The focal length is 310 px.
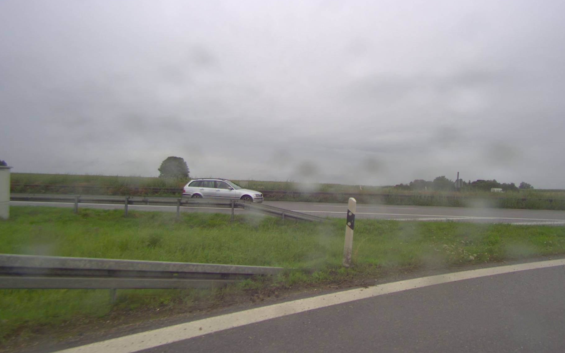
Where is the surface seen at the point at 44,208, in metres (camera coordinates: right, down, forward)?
(-8.77, 1.14, 11.38)

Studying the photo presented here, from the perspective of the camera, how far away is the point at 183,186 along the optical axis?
54.5 ft

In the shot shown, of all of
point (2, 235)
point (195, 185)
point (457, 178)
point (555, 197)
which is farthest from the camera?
point (457, 178)

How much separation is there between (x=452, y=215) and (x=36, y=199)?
54.6 feet

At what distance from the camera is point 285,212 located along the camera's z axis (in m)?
10.7

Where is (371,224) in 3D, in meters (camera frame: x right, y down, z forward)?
(2.91, 1.51, 9.99)

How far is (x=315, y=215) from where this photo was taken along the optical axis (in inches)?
417

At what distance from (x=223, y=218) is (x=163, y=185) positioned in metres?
7.42

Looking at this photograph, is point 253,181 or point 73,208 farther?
point 253,181

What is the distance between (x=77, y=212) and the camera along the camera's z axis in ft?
36.7

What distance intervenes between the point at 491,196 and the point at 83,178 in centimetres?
3238

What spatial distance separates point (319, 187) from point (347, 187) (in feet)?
7.12

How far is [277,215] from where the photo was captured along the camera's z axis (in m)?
11.0

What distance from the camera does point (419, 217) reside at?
424 inches

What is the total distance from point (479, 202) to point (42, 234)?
2444 cm

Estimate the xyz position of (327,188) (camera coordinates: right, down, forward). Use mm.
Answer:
(3558, 926, 24189)

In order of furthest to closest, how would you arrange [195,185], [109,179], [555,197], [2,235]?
[109,179] > [555,197] > [195,185] > [2,235]

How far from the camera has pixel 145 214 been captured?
1104cm

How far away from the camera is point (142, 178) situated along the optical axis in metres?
25.9

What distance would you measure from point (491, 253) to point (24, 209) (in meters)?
14.2

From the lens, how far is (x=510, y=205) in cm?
2096

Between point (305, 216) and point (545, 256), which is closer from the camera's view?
point (545, 256)

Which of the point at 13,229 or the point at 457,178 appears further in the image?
the point at 457,178
